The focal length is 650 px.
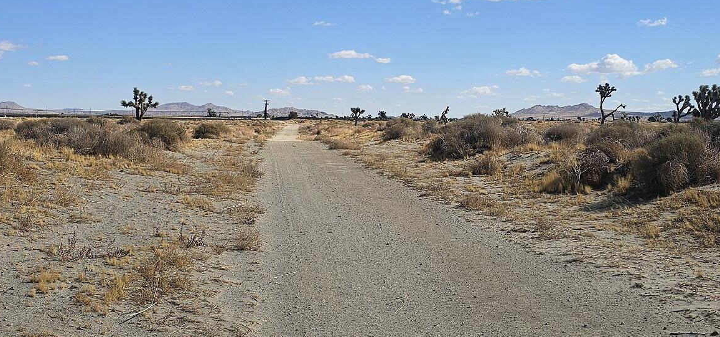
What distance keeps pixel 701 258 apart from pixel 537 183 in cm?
896

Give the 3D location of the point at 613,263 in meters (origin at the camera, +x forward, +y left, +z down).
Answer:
(10.30, -4.05, 1.51)

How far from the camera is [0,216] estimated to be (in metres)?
11.5

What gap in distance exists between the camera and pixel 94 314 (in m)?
7.37

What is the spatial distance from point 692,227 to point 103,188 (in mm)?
13668

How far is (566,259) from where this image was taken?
10.7 m

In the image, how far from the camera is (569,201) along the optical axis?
53.7 feet

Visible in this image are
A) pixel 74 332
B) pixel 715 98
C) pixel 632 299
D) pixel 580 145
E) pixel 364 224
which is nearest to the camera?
pixel 74 332

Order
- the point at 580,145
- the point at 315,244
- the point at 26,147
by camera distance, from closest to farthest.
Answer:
the point at 315,244 → the point at 26,147 → the point at 580,145

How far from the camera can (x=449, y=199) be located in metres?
18.1

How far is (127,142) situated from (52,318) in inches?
755

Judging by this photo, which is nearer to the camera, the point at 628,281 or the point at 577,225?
the point at 628,281

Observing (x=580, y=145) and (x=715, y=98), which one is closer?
(x=580, y=145)

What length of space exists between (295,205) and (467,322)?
10152 mm

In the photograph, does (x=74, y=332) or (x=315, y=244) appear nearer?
(x=74, y=332)

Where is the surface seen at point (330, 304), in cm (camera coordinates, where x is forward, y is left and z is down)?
(831, 37, 173)

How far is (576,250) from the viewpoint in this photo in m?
11.3

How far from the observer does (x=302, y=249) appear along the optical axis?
1166cm

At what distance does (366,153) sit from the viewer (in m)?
37.1

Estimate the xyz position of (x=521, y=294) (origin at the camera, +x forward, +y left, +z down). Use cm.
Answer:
(871, -218, 169)

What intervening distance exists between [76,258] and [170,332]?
138 inches

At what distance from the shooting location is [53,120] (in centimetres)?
4670

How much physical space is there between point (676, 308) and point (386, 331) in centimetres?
365
